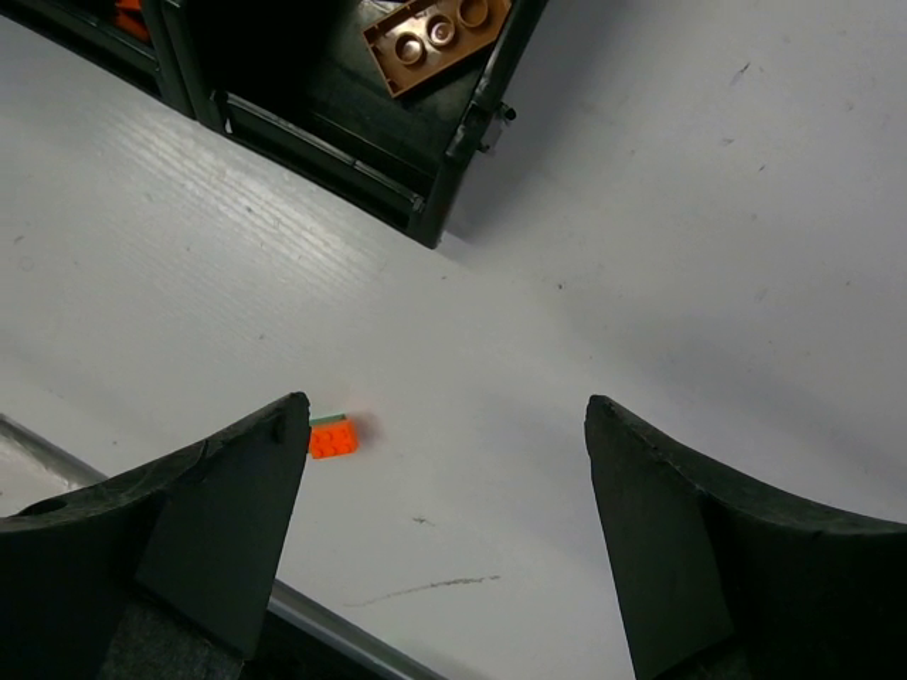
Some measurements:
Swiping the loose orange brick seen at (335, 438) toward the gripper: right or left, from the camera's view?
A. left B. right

B

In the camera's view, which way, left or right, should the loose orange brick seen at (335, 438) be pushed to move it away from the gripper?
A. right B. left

B

